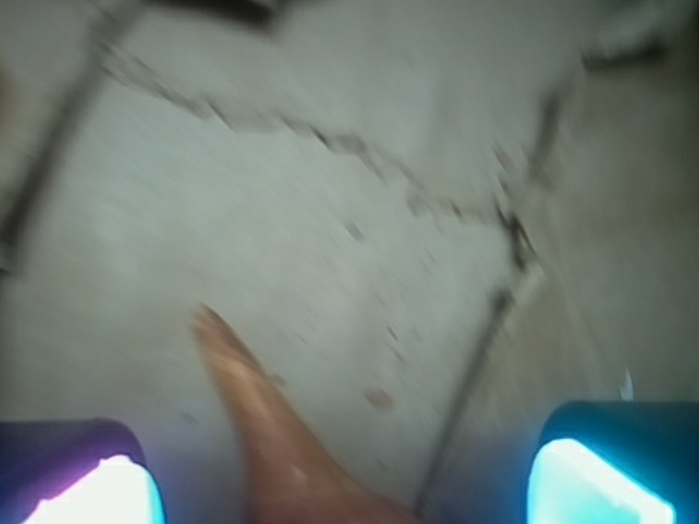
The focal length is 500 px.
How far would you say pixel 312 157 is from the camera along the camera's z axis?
0.113 metres

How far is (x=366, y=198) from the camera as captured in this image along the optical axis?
0.114m

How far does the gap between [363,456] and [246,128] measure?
7.7 centimetres

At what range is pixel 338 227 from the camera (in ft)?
0.369

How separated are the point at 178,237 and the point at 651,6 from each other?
0.110m

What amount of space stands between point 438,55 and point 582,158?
4.0 centimetres

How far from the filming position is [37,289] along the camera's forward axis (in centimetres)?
10.0

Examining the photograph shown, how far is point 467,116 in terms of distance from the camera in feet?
0.388

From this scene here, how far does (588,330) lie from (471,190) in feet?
0.136

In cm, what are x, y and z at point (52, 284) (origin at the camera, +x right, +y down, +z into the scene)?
(-6.3, 0.5, 10.1)

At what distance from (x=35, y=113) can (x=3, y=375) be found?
0.185ft

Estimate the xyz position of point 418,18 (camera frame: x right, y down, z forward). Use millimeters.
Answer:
(16, -57, 119)

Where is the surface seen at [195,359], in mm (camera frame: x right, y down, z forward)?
(-33, 21, 105)

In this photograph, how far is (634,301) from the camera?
11.7 cm

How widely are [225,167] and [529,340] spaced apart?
78mm

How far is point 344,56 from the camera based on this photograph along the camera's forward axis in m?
0.116

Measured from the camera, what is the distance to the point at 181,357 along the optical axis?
4.12 inches

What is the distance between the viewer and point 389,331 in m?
0.112
